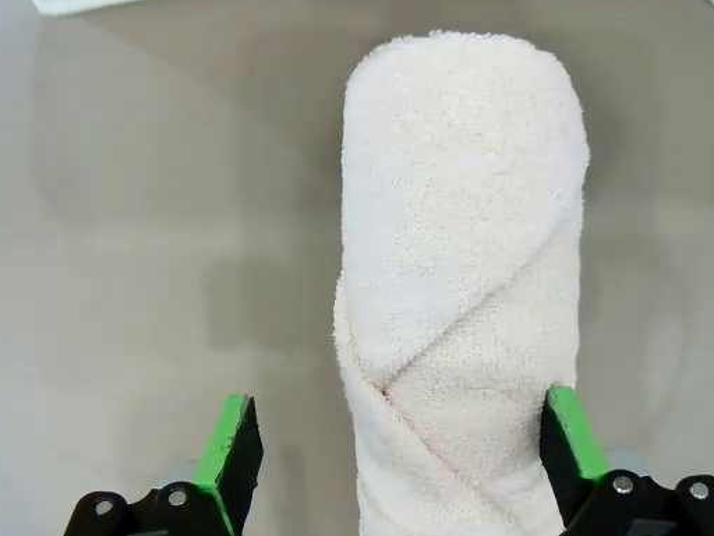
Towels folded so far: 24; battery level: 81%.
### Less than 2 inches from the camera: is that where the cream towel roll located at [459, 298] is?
no

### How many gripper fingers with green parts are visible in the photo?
Two gripper fingers with green parts are visible.

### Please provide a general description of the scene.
A folded or rolled white towel lies on a plain greyish-beige surface. Black and green gripper fingers enter from the bottom of the view, with the right one against or very close to the towel. A small part of a white object is visible in the upper left corner.

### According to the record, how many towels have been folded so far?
24 towels

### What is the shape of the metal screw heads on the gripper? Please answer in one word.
Round

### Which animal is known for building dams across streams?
The beaver

